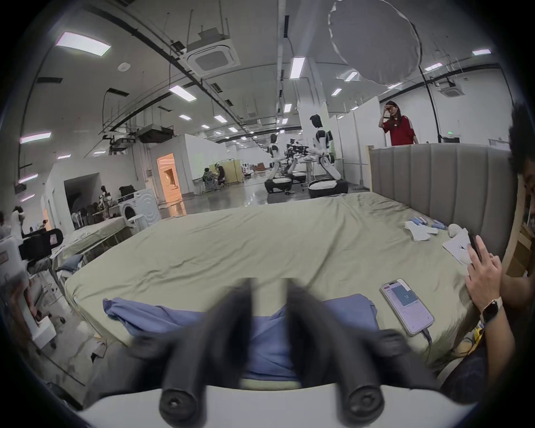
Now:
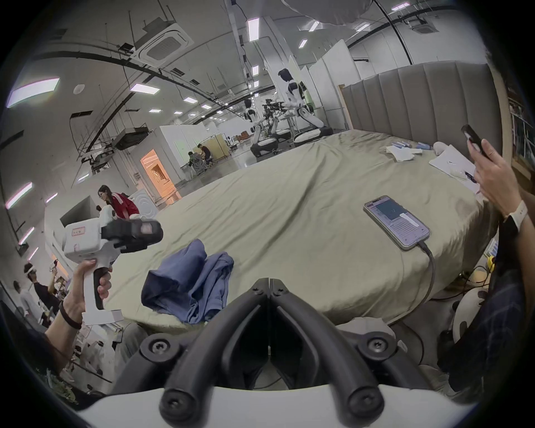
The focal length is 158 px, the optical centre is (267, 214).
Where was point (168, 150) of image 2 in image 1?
[185, 158]
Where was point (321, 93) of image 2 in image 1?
[344, 145]
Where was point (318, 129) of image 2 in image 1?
[335, 181]
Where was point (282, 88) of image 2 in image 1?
[310, 132]
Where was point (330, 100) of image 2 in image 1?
[351, 154]
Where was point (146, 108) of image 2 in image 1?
[178, 112]
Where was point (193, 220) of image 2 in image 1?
[198, 249]
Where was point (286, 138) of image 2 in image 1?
[301, 181]
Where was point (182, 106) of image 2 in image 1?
[211, 121]
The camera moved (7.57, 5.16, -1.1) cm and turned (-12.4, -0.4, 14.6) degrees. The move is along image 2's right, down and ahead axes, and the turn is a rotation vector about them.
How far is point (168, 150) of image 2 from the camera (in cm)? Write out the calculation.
Same point in image 1: (185, 158)
Lens distortion: too large to triangulate
Depth ≈ 605.5 cm
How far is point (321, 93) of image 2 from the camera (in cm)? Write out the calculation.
Same point in image 1: (344, 145)
Lens distortion: too large to triangulate
Depth ≈ 308.3 cm
